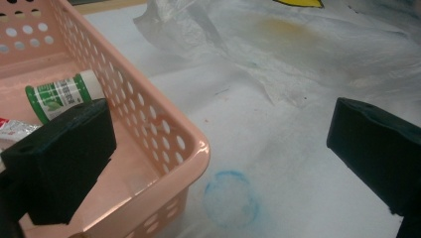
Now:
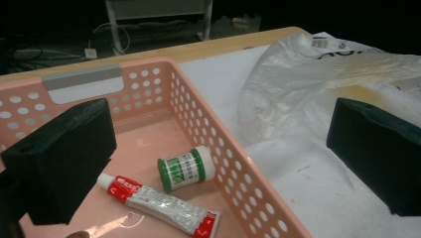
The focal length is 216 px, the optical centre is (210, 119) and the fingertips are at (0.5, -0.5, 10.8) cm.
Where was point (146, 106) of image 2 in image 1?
[33, 49]
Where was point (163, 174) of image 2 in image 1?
[32, 102]
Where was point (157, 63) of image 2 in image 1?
out of view
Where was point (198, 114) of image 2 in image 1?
[82, 39]
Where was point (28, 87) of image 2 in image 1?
out of view
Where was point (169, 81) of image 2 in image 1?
[52, 13]
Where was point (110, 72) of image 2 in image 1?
out of view
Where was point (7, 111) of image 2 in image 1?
out of view
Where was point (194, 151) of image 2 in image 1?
[77, 76]
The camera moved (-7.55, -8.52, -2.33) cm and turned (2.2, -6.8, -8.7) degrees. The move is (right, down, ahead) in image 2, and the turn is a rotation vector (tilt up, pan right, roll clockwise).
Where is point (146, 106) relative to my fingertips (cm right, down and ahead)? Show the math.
Same point in image 1: (33, 49)
Lens distortion: small
With the camera's turn undone = (33, 49) rotated by (-2.2, 6.8, 8.7) degrees = (84, 42)
Disparity in y = 42 - 106 = -64 px
Pixels from centre = 42 - 119 = -77 px
Depth = (focal length * move down - pixels from centre * move ahead) / disparity = (216 * (-8.52) - (-77) * (-2.33)) / (-64) = (-1840.32 - 179.41) / (-64) = -2019.73 / (-64) = 31.6 cm
Right of the camera = (x - centre x) * depth / focal length = (146 - 210) * 31.6 / 216 = -9.4 cm
Down from the camera = (y - centre y) * depth / focal length = (106 - 119) * 31.6 / 216 = -1.9 cm
Offset = (right, down, depth) - fingertips = (-9.4, -1.9, 31.6) - (0.5, -0.5, 10.8) = (-9.9, -1.4, 20.8) cm
Would the fingertips close on that exact spot? no
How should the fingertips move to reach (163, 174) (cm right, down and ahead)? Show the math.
Same point in image 1: (32, 102)
Lens distortion: small
With the camera's turn undone = (32, 102) rotated by (-2.2, 6.8, 8.7) degrees = (75, 89)
Disparity in x = 75 - 163 = -88 px
Pixels from centre = 75 - 210 = -135 px
Depth = (focal length * move right - pixels from centre * move ahead) / disparity = (216 * (-7.55) - (-135) * (-2.33)) / (-88) = (-1630.8 - 314.55) / (-88) = -1945.35 / (-88) = 22.1 cm
Right of the camera = (x - centre x) * depth / focal length = (163 - 210) * 22.1 / 216 = -4.8 cm
Down from the camera = (y - centre y) * depth / focal length = (174 - 119) * 22.1 / 216 = 5.6 cm
Offset = (right, down, depth) - fingertips = (-4.8, 5.6, 22.1) - (0.5, -0.5, 10.8) = (-5.3, 6.1, 11.3) cm
Would the fingertips close on that exact spot? no
